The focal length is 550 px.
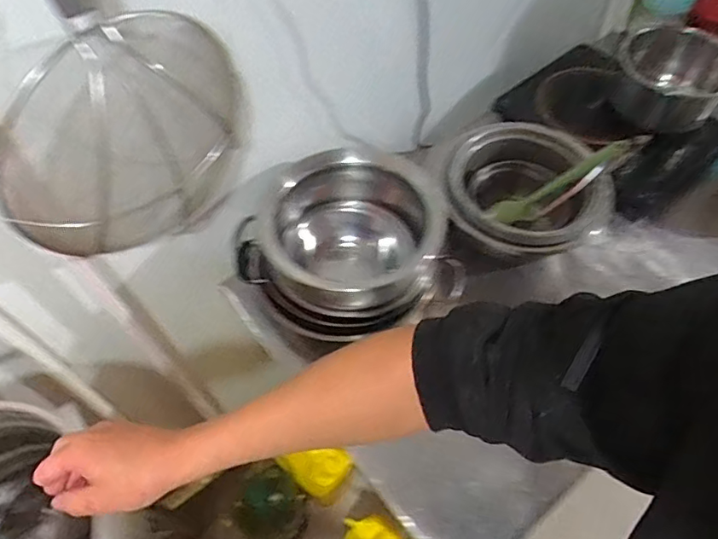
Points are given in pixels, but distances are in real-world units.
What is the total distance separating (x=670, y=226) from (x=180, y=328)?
94.6 centimetres

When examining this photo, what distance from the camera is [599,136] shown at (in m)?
0.984

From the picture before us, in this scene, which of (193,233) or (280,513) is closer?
(193,233)

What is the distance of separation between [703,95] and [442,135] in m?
0.490

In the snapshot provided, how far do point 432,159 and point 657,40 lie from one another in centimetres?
46.9

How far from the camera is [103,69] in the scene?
505 mm

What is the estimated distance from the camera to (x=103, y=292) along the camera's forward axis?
743 mm

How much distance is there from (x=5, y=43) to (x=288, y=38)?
32.9cm

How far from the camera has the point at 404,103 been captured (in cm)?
94.8

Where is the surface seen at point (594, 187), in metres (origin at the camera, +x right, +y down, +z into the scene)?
(0.383, -0.134, 0.895)

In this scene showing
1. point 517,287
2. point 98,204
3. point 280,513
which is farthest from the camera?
point 280,513

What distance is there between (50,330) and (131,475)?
0.431 meters

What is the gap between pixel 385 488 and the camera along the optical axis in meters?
0.743

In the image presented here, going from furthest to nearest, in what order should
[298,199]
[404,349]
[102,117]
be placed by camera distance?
[298,199]
[102,117]
[404,349]

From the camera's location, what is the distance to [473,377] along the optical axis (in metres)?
0.378

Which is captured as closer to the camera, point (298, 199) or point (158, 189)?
point (158, 189)

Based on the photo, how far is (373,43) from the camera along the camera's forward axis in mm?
814

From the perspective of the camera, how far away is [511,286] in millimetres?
935

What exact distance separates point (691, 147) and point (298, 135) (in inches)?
27.39

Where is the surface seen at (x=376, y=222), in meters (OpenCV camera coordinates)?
(0.029, -0.079, 0.915)

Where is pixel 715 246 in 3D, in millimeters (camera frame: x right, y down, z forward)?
(619, -41, 956)

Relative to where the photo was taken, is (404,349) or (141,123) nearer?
(404,349)

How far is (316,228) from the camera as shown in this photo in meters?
0.894
